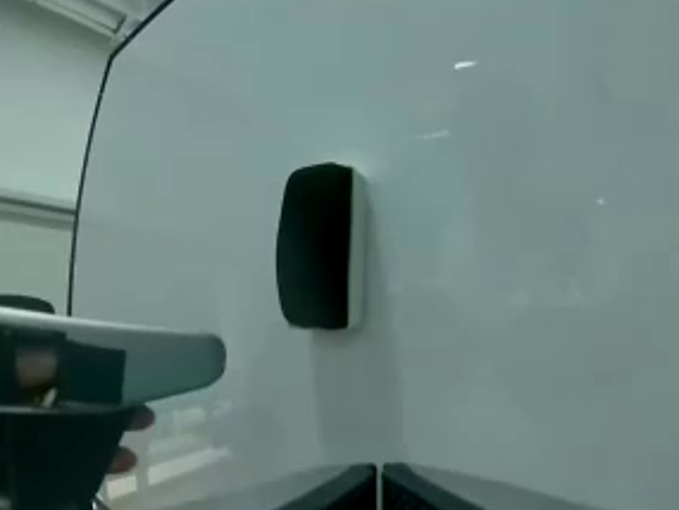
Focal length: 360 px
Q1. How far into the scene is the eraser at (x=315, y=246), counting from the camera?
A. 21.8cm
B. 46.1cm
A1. A

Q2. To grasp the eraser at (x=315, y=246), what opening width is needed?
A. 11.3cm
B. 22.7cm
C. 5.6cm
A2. C

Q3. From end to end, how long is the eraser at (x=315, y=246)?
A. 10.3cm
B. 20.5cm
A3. A

